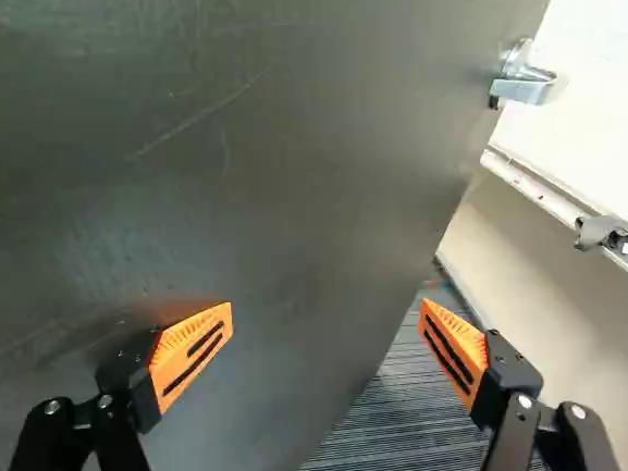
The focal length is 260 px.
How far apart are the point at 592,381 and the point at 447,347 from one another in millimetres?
1117

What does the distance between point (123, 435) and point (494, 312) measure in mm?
1435

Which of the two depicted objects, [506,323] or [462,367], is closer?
[462,367]

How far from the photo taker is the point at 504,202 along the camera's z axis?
1.19 metres

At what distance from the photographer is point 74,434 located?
93mm

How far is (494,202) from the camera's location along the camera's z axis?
1.25m

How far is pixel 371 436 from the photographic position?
0.84m

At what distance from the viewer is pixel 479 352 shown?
0.402ft

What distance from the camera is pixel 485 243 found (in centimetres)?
127.2

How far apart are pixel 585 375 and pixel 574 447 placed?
3.749ft

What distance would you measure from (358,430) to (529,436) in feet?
3.20

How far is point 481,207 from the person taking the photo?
1.34 m

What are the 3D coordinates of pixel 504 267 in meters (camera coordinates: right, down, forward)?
(0.856, 0.142, 1.146)

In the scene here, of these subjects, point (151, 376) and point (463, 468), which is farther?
point (463, 468)

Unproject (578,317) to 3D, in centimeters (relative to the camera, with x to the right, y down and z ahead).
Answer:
(89.7, 27.6, 83.9)

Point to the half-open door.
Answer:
(230,183)

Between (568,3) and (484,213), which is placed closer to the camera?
(568,3)

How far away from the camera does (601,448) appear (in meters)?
0.08
